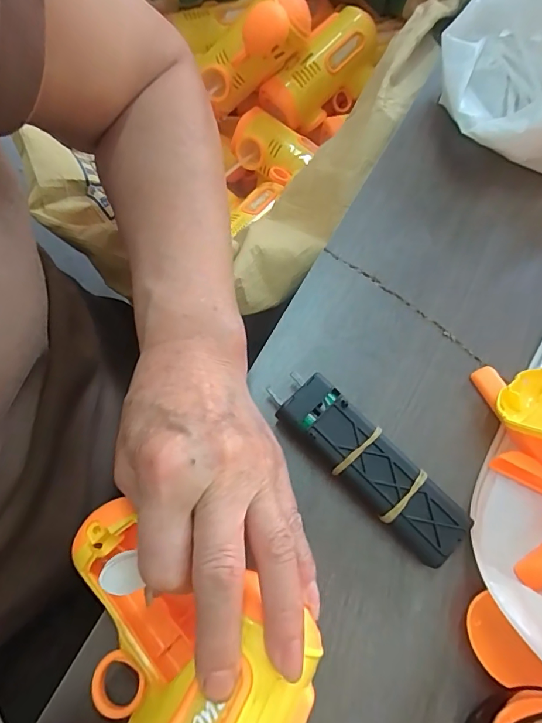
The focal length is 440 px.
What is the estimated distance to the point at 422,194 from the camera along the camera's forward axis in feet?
1.00

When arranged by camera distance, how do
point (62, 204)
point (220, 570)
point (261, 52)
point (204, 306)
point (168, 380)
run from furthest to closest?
point (261, 52), point (62, 204), point (204, 306), point (168, 380), point (220, 570)

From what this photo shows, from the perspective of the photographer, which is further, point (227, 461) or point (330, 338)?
point (330, 338)

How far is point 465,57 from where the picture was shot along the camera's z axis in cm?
29.7

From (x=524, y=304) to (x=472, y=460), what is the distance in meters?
0.11

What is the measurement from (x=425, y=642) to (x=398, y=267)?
210 mm

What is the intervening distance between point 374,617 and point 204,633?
10.5 cm

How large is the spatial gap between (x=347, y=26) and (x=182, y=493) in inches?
20.64

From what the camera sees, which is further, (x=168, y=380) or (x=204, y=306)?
(x=204, y=306)

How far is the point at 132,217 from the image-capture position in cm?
23.7

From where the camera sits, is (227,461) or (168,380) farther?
(168,380)

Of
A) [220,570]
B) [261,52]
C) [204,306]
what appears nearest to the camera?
[220,570]

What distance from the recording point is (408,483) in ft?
0.73

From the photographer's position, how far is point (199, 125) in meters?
0.25

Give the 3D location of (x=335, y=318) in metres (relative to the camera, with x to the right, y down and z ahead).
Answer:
(0.040, -0.027, 0.277)

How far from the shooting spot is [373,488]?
0.733 ft

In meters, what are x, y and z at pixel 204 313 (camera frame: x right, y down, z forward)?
(-0.033, -0.024, 0.222)

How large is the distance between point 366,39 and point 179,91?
34.1cm

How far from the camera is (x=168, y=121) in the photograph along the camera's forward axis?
0.800 ft

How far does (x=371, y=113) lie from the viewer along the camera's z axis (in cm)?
34.5

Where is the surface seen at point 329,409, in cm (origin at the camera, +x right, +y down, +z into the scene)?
(3.1, 2.5, 23.3)

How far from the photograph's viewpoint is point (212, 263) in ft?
0.77

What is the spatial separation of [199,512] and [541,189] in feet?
1.04
